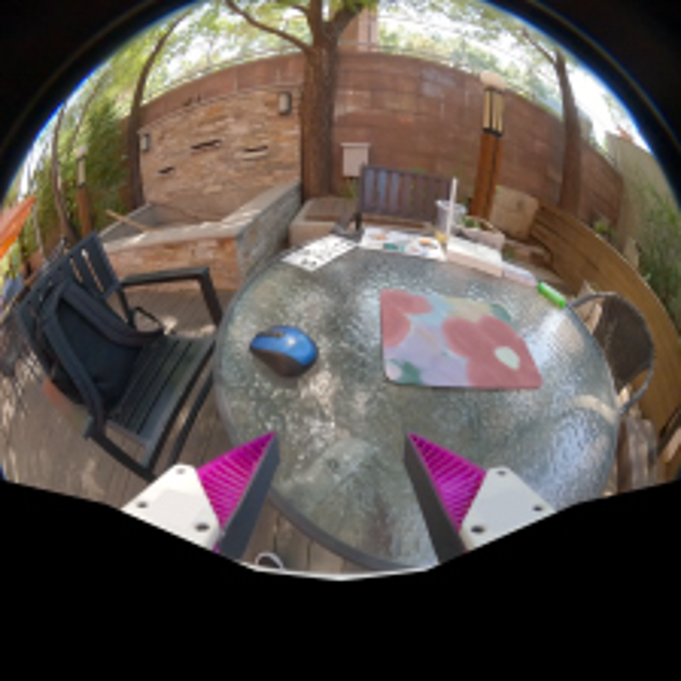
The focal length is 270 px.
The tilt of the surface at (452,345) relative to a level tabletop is 0 degrees.
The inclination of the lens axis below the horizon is 44 degrees.
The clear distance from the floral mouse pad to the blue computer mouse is 8.7 centimeters.
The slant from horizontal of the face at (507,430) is 0 degrees.
